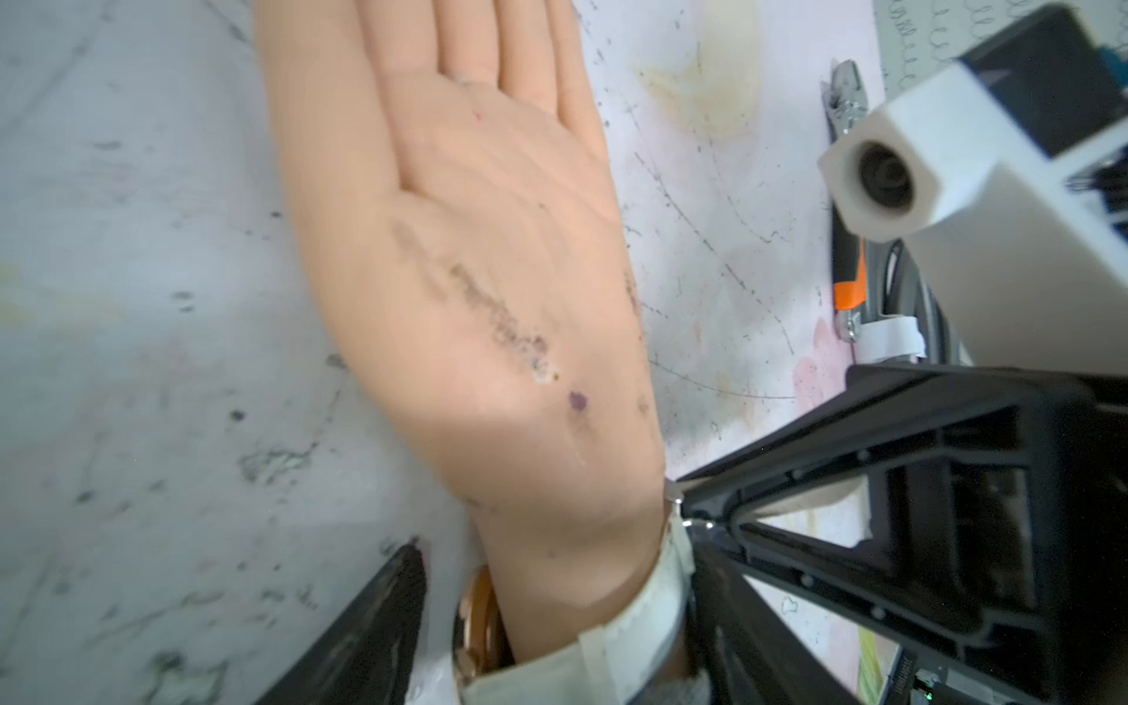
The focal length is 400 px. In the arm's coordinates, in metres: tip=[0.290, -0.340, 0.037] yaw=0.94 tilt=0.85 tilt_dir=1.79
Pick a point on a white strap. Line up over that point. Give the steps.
White strap: at (624, 659)
Where the gripper would land: (510, 541)
Error right in the picture ≈ 0.002 m
Error up in the picture ≈ -0.012 m
Picture right, in the arm's axes = (cos(yaw), sin(yaw)) = (cos(0.94), sin(0.94)) = (0.590, 0.808)
Picture up, in the arm's axes = (-sin(yaw), cos(yaw)) = (-0.808, 0.590)
Move = error right · picture right + error up · picture up = 0.002 · (0.590, 0.808) + (-0.012) · (-0.808, 0.590) = (0.011, -0.005) m
New position = tip + move = (0.290, -0.340) + (0.011, -0.005) = (0.301, -0.345) m
Length of the move = √(0.011² + (-0.005)²) = 0.012 m
Lined up before the move (within 0.02 m)? 0.012 < 0.02, so yes
